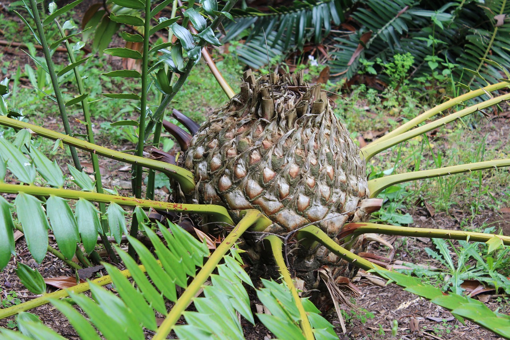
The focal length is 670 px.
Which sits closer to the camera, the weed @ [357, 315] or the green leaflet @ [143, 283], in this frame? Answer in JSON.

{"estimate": "green leaflet"}

